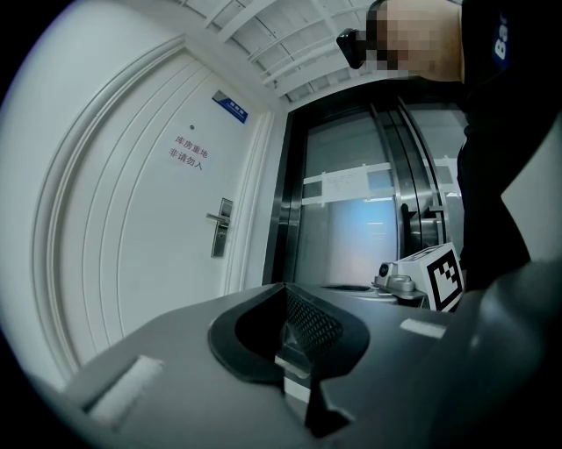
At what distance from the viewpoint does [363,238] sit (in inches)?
28.18

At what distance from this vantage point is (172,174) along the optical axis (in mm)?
486

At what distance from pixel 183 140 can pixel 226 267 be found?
0.715 metres

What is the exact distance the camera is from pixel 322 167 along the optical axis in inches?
39.96

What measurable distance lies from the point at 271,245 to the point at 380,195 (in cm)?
79.1

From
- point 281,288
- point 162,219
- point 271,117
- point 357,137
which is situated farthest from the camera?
point 271,117

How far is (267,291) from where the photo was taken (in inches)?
3.65

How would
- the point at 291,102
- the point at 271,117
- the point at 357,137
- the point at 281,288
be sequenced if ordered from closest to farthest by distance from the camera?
the point at 281,288, the point at 357,137, the point at 271,117, the point at 291,102

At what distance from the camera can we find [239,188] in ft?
2.607

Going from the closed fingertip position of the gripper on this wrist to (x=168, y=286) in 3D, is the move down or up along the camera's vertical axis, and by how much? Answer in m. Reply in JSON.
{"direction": "down", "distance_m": 0.232}

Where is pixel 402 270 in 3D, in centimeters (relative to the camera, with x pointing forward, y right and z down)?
(10.5, 12.5, 5.0)

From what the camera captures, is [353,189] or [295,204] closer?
[353,189]

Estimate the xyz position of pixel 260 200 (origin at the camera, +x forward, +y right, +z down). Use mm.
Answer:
(910, -157, -154)

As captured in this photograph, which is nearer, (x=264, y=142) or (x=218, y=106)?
(x=218, y=106)

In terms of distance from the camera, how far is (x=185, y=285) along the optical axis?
0.508 metres

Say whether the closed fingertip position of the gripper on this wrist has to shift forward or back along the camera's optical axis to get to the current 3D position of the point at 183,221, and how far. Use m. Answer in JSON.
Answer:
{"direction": "forward", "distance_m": 0.423}

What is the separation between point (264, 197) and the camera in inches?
37.35

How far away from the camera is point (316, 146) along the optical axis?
111.2cm

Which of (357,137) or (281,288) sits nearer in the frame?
(281,288)

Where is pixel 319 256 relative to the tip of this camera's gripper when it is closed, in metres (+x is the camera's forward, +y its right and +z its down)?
(0.738, 0.234, 0.176)

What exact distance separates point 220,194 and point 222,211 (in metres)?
0.101

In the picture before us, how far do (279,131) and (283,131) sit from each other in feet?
0.239

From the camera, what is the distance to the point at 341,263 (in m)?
0.756

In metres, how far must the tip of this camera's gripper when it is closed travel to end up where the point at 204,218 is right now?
0.657

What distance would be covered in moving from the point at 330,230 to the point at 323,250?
0.142m

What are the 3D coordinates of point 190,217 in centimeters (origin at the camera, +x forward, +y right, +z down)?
(56.3, -44.2, -2.5)

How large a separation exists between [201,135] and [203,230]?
0.527m
